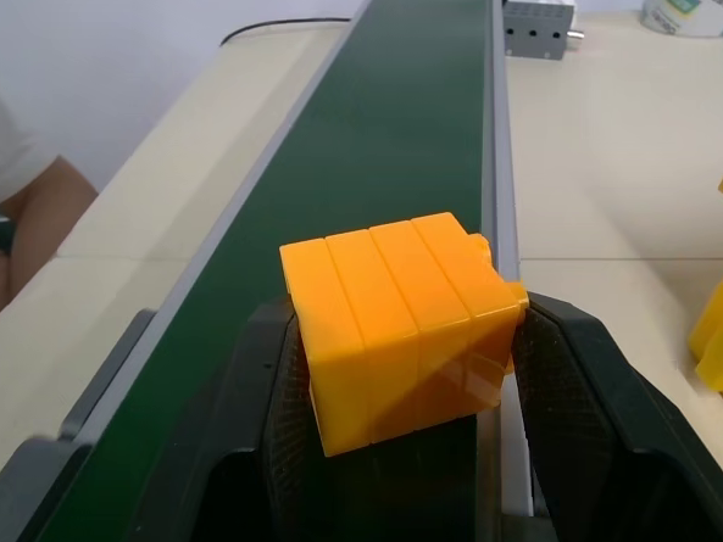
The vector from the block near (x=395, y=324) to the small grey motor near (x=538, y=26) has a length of 16.2 inches.
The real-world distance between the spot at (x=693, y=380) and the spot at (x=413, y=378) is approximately 6.1 inches.
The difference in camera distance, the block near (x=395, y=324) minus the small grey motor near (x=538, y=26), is -12.5 inches.
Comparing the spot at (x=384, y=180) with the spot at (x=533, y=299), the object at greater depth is the spot at (x=384, y=180).
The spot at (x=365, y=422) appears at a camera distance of 3.6 inches.
